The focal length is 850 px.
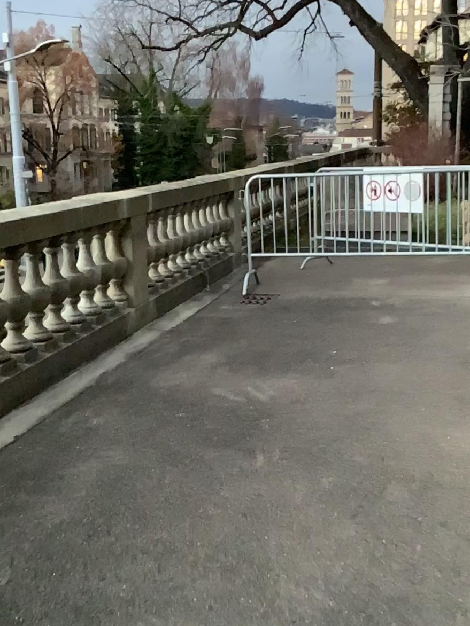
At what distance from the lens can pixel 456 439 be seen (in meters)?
4.01

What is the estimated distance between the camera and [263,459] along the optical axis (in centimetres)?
392

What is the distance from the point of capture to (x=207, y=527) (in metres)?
3.26

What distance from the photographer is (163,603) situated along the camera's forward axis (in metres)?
2.74

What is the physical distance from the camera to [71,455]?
4.07 metres

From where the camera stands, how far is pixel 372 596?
2725 millimetres

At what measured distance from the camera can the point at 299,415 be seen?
14.8ft

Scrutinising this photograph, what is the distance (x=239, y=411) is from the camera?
15.2 ft

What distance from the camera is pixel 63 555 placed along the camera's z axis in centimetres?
309
